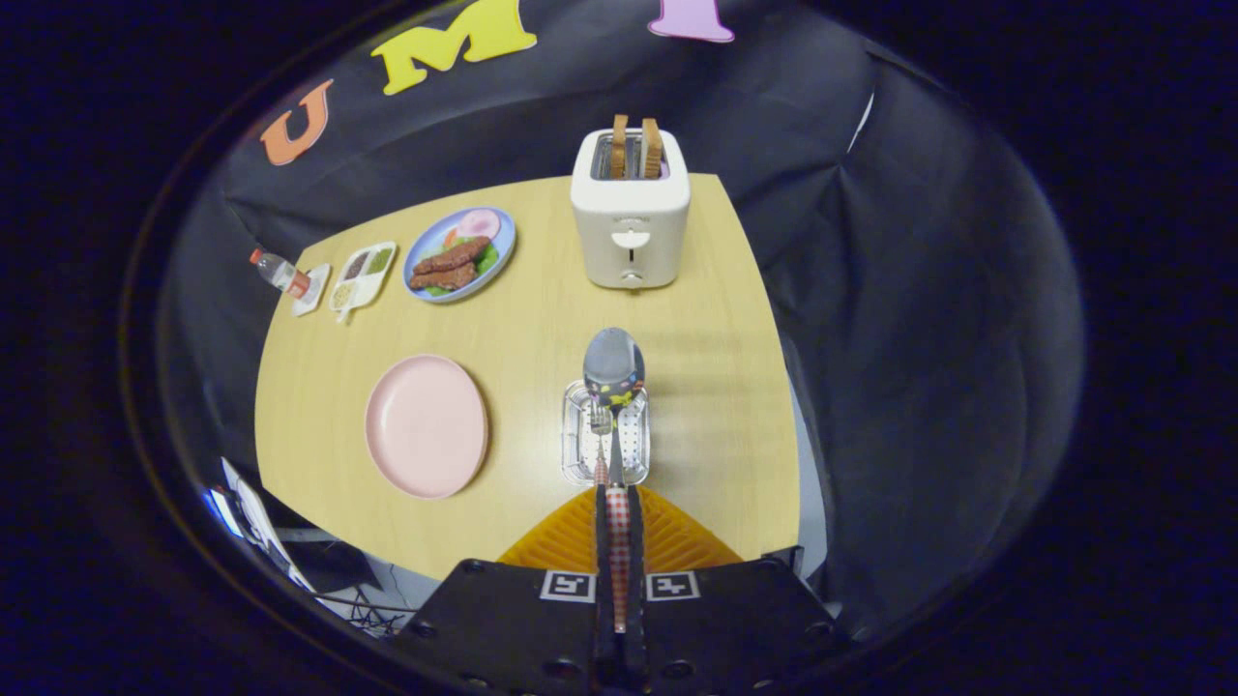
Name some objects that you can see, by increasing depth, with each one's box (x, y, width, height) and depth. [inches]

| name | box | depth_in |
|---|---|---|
| bread slice | [642, 118, 21, 61] | 10.3 |
| white toaster | [570, 129, 121, 160] | 11.7 |
| pink plate | [365, 355, 122, 144] | 13.4 |
| brown cooked meat | [408, 263, 69, 27] | 15.3 |
| brown cooked meat | [414, 237, 76, 37] | 15.9 |
| blue plate | [402, 206, 114, 98] | 17.4 |

